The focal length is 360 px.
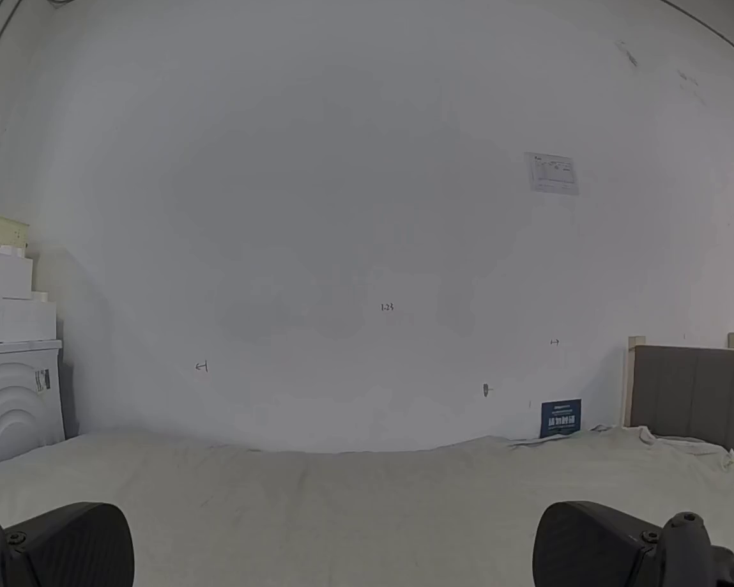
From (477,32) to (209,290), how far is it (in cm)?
157.5

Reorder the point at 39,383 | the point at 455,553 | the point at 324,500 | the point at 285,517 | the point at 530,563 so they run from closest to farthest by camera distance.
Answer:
1. the point at 530,563
2. the point at 455,553
3. the point at 285,517
4. the point at 324,500
5. the point at 39,383

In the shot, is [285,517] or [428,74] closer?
[285,517]

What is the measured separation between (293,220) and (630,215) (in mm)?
1357

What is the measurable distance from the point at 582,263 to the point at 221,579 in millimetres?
1427

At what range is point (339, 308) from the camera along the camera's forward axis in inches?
46.62

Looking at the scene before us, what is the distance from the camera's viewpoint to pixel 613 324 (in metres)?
1.20

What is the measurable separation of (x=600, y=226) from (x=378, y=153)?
90.2cm

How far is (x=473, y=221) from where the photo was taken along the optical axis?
1.23 meters

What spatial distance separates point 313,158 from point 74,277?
3.593ft

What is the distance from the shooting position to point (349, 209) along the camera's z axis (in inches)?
48.04

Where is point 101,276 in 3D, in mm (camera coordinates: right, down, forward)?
(-1044, -91, 1176)

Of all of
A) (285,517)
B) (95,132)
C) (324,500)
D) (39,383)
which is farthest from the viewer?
(95,132)

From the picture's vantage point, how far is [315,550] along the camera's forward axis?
0.50m

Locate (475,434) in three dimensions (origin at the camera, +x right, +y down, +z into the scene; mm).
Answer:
(381, 473, 1148)

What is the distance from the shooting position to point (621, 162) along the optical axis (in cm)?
127.2

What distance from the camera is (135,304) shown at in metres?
1.17

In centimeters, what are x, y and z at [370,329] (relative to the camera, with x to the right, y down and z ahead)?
(1.1, 11.7, 117.9)

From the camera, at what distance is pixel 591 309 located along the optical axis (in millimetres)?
1208

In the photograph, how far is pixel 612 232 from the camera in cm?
124.1

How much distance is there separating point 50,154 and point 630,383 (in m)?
2.71

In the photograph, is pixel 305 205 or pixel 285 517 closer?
pixel 285 517

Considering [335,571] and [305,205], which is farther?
[305,205]
